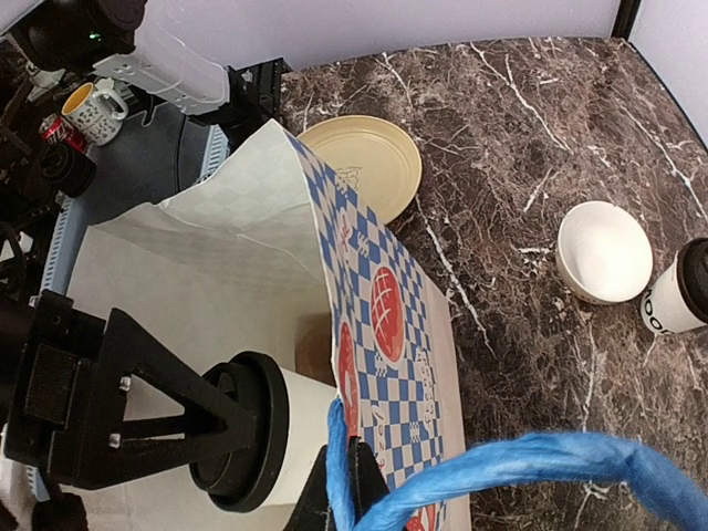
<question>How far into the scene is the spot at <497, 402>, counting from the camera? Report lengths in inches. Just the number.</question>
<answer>14.1</answer>
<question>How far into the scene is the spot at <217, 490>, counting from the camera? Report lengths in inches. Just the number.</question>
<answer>6.0</answer>
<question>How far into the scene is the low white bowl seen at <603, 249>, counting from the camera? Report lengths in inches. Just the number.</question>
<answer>14.7</answer>
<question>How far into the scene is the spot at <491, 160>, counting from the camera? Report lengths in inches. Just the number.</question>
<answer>18.6</answer>
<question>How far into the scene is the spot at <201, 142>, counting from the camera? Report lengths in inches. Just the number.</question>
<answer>23.6</answer>
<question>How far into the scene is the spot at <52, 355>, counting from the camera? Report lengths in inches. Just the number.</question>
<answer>3.9</answer>
